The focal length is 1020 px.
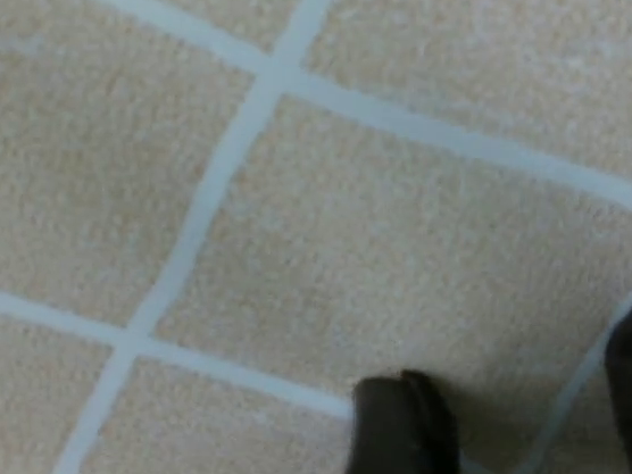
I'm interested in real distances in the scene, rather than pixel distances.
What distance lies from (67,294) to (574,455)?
62mm

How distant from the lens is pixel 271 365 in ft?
0.370

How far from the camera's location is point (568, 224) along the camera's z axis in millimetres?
103

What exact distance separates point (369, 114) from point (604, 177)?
24mm

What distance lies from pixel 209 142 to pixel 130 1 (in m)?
0.016

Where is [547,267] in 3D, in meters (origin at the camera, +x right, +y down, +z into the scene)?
(0.024, 0.003, 0.106)

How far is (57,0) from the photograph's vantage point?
3.29 inches

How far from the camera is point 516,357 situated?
11.4 cm

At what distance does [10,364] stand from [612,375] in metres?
0.064

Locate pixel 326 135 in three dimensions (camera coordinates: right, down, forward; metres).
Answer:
(0.001, -0.009, 0.094)

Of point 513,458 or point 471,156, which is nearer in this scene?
point 471,156

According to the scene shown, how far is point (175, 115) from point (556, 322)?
47 millimetres

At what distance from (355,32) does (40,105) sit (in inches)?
1.12

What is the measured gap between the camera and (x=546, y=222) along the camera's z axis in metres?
0.103

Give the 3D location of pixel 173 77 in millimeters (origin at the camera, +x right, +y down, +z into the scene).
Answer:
(-13, -14, 89)

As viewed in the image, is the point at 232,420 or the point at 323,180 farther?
the point at 232,420

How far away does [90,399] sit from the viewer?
114 millimetres

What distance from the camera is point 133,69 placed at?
0.088 m

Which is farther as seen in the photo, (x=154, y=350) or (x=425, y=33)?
(x=154, y=350)

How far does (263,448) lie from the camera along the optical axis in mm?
121

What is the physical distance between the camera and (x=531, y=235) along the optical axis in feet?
0.340
